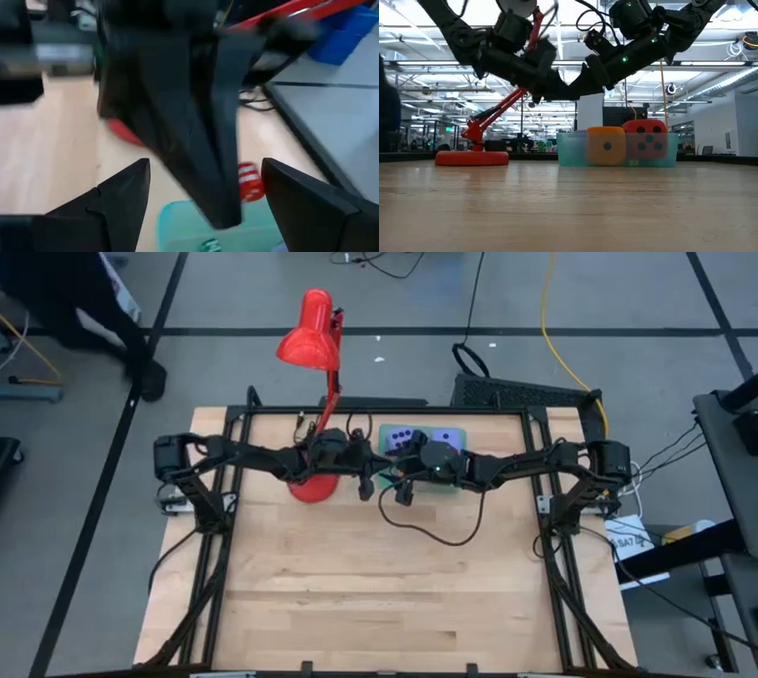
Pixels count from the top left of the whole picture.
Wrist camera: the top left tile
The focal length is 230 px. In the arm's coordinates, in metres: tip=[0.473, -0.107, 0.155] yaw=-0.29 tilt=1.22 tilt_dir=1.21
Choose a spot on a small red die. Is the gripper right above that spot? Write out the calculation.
Small red die: pixel (248, 180)
Spot straight below the gripper: (207, 168)
Gap right in the picture ≈ 0.018 m
Gap up in the picture ≈ -0.006 m
Picture right, in the arm's axes = (cos(yaw), sin(yaw)) = (cos(-0.29), sin(-0.29)) = (0.958, -0.286)
Picture up, in the arm's axes = (-sin(yaw), cos(yaw)) = (0.286, 0.958)
Move = gap right · picture right + gap up · picture up = 0.018 · (0.958, -0.286) + (-0.006) · (0.286, 0.958) = (0.016, -0.011) m
New position = tip + move = (0.473, -0.107) + (0.016, -0.011) = (0.489, -0.118) m
Length of the move = √(0.016² + (-0.011)²) = 0.019 m
Lined up (within 0.02 m)? 0.019 < 0.02, so yes
